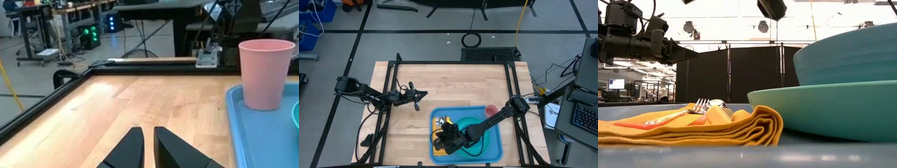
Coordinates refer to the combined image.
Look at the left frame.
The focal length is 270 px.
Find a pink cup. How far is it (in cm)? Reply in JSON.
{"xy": [265, 72], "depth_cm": 42.9}
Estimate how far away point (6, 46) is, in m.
5.499
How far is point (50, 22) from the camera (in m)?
4.828
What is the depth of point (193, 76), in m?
0.679
